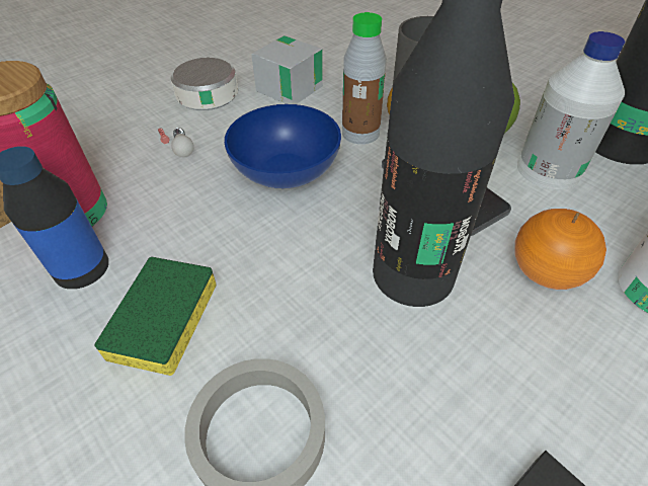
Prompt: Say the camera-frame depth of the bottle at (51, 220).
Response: Approximately 36.8 centimetres

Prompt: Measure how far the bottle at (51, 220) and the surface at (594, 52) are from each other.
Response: Approximately 48.6 centimetres

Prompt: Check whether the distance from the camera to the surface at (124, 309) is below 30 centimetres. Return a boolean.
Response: False

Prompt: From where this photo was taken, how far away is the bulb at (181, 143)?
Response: Approximately 53.5 centimetres

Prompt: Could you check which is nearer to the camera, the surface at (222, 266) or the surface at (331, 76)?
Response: The surface at (222, 266)

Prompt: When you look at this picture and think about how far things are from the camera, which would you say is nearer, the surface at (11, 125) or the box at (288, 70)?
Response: The surface at (11, 125)

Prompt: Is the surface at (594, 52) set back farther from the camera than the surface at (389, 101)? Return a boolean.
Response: False

